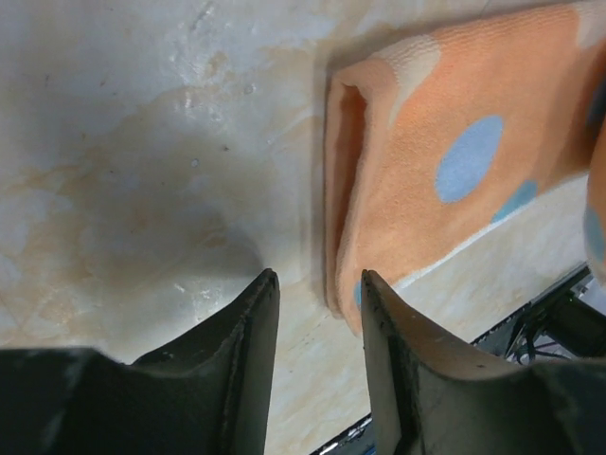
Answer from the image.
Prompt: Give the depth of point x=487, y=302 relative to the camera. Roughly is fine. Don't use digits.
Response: Three hundred fifty-two millimetres

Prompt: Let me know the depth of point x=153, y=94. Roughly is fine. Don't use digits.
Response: Ninety-six millimetres

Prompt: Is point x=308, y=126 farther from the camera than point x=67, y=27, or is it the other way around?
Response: Point x=308, y=126

